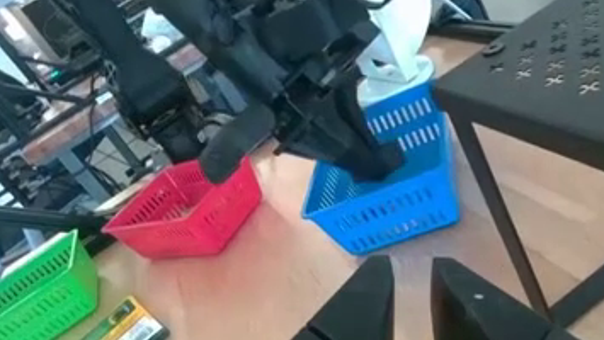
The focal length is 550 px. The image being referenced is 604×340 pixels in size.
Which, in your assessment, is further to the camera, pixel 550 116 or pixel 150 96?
pixel 150 96

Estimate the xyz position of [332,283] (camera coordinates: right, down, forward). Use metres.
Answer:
(0.024, 0.086, 0.417)

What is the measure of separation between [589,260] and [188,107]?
0.544 meters

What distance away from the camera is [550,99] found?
0.165 metres

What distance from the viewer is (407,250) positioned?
1.305 ft

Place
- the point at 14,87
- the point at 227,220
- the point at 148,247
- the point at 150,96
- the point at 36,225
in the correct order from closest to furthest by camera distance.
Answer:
the point at 227,220
the point at 148,247
the point at 150,96
the point at 36,225
the point at 14,87

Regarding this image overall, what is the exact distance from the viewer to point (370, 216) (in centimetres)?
39.2

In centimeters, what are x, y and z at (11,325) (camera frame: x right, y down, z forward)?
(-28.4, 15.4, 57.1)

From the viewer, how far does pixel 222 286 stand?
0.502m

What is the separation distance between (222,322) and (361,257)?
12.7cm

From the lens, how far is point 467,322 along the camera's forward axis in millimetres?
79

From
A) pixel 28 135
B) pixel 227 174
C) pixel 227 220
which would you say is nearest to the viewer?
pixel 227 174

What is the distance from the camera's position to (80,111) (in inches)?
77.95

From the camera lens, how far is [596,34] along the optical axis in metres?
0.183

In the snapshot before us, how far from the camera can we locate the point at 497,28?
62.7 centimetres

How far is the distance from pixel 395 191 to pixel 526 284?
0.413ft

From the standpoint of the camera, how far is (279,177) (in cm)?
63.1

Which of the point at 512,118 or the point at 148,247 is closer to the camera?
the point at 512,118

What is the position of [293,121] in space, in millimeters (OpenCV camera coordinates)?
(-5, -32, 371)

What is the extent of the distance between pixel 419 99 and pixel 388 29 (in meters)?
0.139

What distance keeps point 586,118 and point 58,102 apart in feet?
7.951
